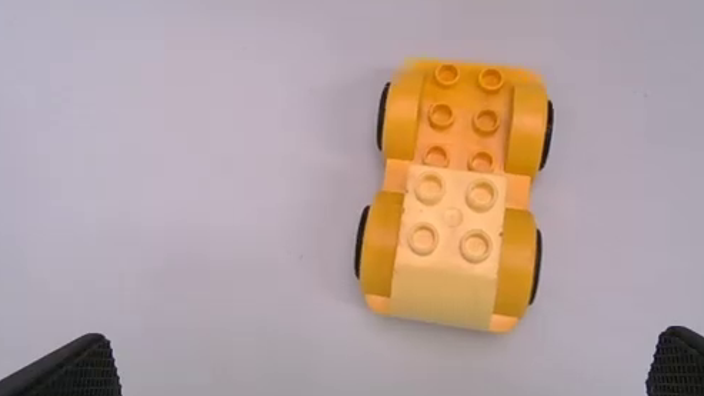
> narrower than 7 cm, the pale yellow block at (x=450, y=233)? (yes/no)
yes
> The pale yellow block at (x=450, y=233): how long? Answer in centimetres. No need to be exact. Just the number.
5
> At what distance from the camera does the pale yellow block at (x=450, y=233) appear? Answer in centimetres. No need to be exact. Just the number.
17
